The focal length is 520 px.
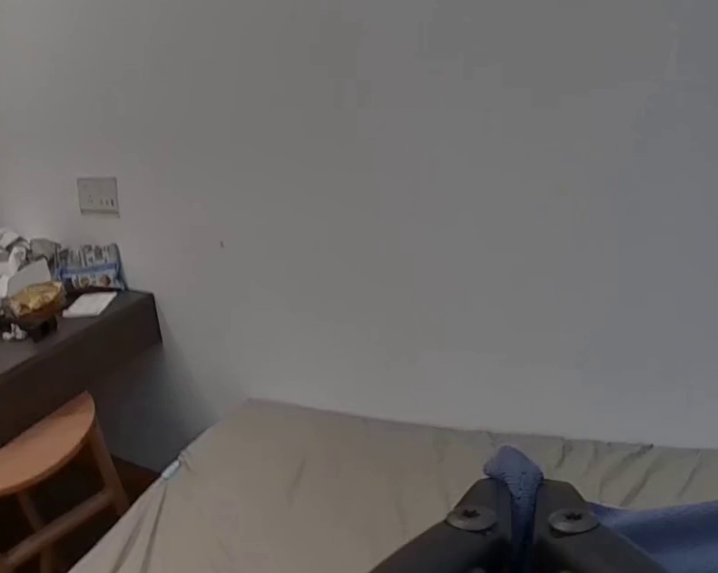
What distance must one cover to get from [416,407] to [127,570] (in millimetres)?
677

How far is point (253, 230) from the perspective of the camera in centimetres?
114.1

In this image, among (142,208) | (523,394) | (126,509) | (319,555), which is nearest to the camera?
(319,555)

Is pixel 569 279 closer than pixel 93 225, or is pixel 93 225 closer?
pixel 569 279

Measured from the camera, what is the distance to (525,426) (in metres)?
1.03

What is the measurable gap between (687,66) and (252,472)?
1.12m

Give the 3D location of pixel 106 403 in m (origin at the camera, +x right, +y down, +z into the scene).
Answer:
(-0.854, 0.379, 1.606)

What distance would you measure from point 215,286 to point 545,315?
2.496 feet

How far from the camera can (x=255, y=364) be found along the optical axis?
4.141ft

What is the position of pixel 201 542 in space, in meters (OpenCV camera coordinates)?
(-0.300, 0.435, 0.832)

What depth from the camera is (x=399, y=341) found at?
1076 millimetres

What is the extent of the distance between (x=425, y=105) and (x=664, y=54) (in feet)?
1.44

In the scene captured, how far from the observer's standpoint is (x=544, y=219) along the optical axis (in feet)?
2.88

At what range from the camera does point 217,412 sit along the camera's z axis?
4.525 feet

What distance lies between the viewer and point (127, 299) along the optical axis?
130.4 centimetres

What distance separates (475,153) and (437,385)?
19.22 inches

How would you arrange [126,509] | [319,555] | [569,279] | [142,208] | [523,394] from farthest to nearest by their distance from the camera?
[142,208] → [126,509] → [523,394] → [569,279] → [319,555]

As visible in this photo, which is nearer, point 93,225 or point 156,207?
point 156,207

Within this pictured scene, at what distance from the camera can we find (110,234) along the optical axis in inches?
53.07

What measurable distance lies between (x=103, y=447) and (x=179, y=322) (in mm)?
380

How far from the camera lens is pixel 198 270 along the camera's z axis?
1.25m

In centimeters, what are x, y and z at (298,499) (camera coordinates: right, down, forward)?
(-13.2, 39.3, 93.4)

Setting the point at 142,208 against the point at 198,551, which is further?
the point at 142,208
